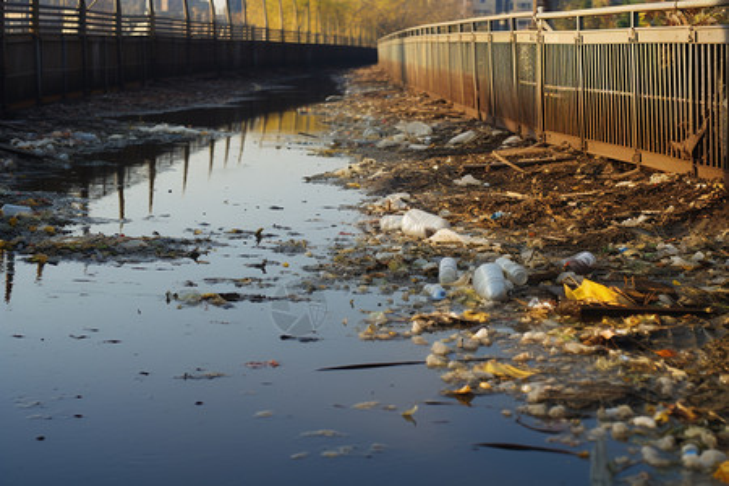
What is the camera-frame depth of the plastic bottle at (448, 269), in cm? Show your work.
Edges: (448, 256), (448, 284)
Real size across the view ≈ 17.4 cm
Apparent size = 284 − 256 = 28 px
Focal length ≈ 1100 px
Depth = focal length × real size ÷ apparent size = 1100 × 17.4 ÷ 28 = 683.6 cm
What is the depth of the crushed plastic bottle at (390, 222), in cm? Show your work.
Edges: (378, 223), (401, 223)
Real size across the view ≈ 18.3 cm
Apparent size = 401 − 378 = 23 px
Depth = focal length × real size ÷ apparent size = 1100 × 18.3 ÷ 23 = 875.2 cm
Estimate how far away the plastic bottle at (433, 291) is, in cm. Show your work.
Edges: (423, 291), (446, 291)
Real size across the view ≈ 13.8 cm
Apparent size = 446 − 423 = 23 px
Depth = focal length × real size ÷ apparent size = 1100 × 13.8 ÷ 23 = 660.0 cm
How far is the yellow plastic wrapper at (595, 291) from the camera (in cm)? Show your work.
Edges: (564, 291), (618, 294)
Real size across the view ≈ 30.4 cm
Apparent size = √((618 − 564)² + (294 − 291)²) = 54 px
Depth = focal length × real size ÷ apparent size = 1100 × 30.4 ÷ 54 = 619.3 cm
